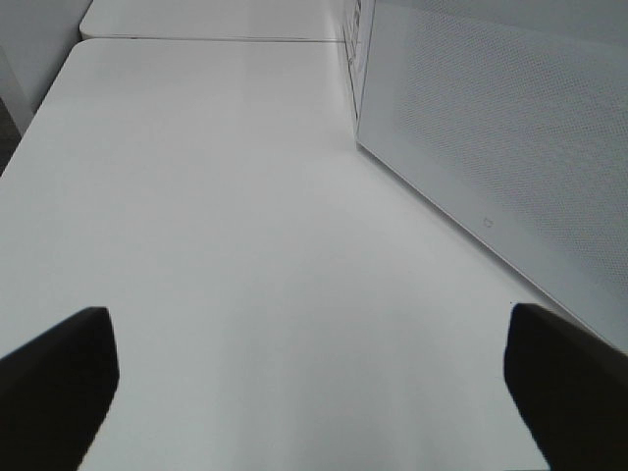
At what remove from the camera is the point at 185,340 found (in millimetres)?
364

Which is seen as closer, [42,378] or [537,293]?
[42,378]

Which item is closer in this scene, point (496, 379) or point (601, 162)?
point (601, 162)

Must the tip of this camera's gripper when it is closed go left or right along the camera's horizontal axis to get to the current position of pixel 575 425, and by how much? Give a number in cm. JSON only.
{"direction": "right", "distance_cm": 5.1}

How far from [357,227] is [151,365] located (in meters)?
0.209

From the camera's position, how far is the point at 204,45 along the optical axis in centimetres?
65.9

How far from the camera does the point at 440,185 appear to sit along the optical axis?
1.480ft

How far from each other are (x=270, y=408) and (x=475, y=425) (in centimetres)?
13.9

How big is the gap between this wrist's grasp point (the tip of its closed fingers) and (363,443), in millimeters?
233

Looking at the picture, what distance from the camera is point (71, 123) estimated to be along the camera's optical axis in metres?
0.540

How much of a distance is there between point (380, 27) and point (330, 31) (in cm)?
28.4

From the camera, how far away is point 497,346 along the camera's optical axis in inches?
14.59

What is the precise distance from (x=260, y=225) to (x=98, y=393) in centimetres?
33.7

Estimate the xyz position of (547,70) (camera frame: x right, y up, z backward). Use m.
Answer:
(0.151, 0.092, -0.314)

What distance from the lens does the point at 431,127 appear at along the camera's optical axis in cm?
42.7

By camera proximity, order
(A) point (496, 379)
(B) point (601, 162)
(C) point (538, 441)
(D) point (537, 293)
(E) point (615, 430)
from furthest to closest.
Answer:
(D) point (537, 293)
(A) point (496, 379)
(B) point (601, 162)
(C) point (538, 441)
(E) point (615, 430)

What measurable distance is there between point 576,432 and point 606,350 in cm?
1.7

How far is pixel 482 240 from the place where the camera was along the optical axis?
1.406 feet

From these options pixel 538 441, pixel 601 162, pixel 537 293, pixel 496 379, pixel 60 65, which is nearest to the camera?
pixel 538 441

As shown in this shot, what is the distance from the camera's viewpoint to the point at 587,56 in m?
0.288

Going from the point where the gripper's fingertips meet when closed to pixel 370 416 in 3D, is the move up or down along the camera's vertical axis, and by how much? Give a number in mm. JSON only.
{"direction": "down", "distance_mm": 106}

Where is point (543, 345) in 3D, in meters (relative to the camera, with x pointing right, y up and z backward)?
(0.050, -0.028, -0.105)

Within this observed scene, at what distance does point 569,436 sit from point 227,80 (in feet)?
1.875

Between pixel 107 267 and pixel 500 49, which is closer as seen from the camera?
pixel 500 49

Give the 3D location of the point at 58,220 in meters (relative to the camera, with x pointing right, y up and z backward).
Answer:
(-0.230, -0.006, -0.443)

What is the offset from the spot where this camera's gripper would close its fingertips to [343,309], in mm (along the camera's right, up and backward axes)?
(25, -45, -267)

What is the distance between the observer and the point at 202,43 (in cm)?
66.3
